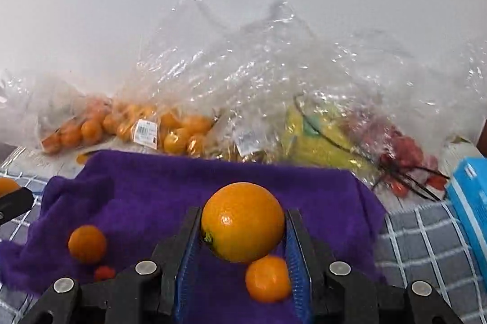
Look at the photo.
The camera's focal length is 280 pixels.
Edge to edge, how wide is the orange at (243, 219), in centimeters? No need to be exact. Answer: Maybe 3 cm.
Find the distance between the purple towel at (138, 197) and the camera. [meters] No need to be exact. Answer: Its depth is about 0.32 m.
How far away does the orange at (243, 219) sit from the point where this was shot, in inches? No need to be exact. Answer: Roughly 4 in from the viewpoint.
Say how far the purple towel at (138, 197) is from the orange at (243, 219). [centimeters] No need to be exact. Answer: Around 26 cm, point to point.
